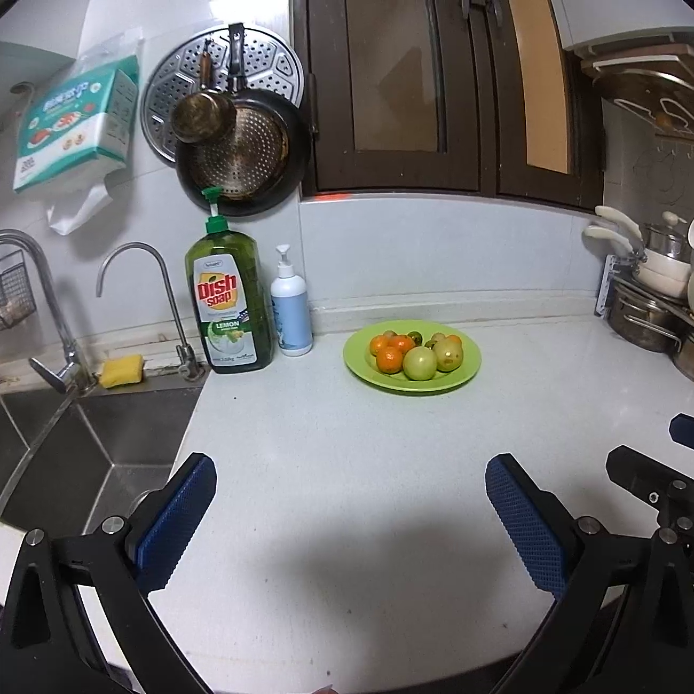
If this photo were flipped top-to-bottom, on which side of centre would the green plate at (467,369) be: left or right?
right

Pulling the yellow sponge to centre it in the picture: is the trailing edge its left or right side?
left

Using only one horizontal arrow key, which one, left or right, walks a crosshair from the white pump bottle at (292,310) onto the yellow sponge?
left

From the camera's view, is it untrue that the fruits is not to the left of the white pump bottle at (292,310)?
no

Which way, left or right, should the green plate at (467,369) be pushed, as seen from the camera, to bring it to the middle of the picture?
left

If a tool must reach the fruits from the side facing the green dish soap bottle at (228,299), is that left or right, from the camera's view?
left

